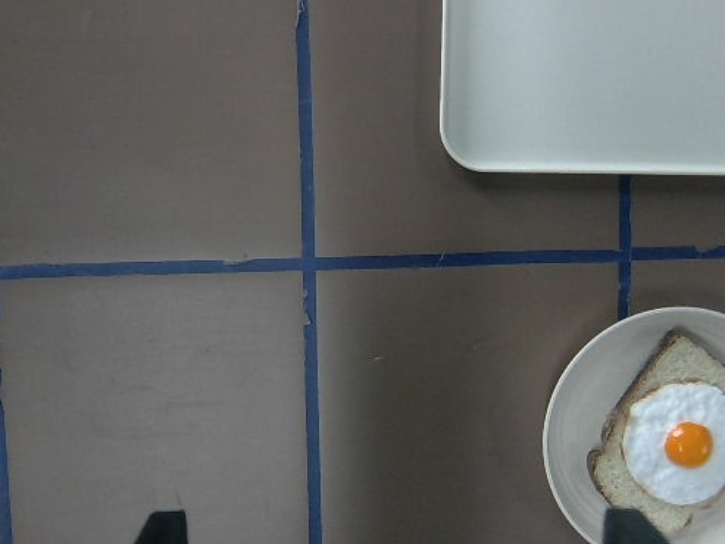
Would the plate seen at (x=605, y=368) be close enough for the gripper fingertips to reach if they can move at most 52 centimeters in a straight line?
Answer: yes
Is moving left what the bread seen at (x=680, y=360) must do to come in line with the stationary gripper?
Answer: yes
